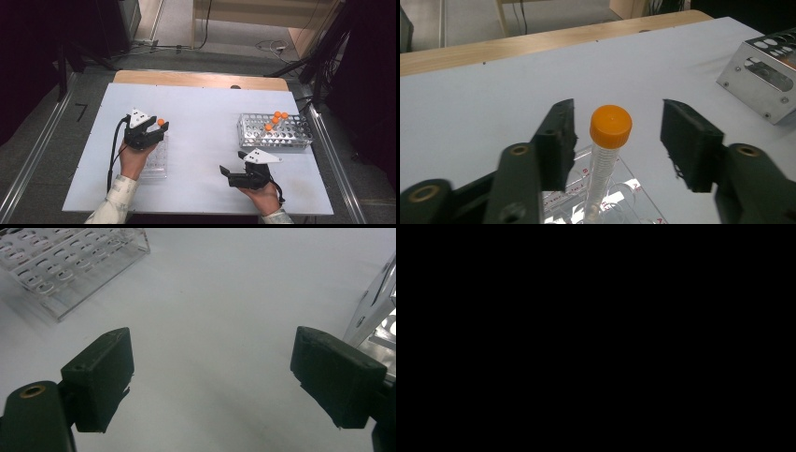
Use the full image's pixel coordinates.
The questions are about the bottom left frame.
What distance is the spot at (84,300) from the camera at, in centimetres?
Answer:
24.2 cm.
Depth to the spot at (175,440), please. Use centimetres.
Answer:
14.3 cm.
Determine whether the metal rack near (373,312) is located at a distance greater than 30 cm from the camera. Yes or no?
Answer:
No.
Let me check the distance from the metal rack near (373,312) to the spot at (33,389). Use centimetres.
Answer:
17.5 cm.
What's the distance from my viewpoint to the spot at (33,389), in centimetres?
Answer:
6.4 cm.
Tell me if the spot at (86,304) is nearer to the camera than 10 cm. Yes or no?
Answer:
No.
